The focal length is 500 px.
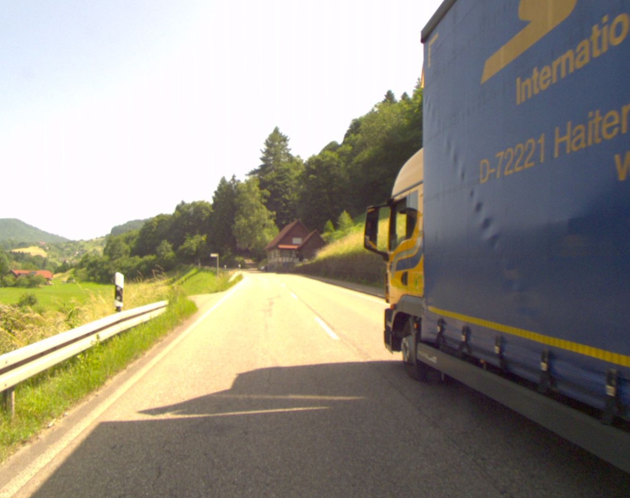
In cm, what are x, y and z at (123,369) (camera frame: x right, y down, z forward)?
(-289, 180, 706)

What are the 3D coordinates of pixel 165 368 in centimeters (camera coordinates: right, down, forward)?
(-244, 191, 763)

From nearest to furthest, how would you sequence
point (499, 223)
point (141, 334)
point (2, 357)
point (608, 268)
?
point (608, 268) → point (499, 223) → point (2, 357) → point (141, 334)

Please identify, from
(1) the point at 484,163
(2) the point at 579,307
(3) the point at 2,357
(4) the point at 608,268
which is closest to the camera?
(4) the point at 608,268

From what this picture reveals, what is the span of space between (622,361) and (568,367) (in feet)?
1.39

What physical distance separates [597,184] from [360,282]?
32.0 metres

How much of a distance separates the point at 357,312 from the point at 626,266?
46.5 feet

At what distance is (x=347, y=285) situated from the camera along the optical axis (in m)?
33.7

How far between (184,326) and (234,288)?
1747 centimetres

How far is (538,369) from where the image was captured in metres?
3.24

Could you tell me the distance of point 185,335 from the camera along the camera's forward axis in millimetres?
11064

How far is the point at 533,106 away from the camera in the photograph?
3.33 meters

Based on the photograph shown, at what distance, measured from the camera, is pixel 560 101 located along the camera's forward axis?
307 cm

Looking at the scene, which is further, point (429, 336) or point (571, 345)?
point (429, 336)

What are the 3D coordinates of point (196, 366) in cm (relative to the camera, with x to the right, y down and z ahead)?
(-197, 191, 778)

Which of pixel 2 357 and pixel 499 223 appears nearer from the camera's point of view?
pixel 499 223

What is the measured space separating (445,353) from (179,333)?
8.05m

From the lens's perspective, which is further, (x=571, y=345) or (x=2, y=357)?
(x=2, y=357)

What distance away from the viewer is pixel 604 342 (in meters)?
2.63

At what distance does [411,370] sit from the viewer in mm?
6302

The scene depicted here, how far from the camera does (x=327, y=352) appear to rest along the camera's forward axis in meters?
9.07

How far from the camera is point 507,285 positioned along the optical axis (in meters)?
3.65

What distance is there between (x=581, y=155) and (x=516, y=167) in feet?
2.21
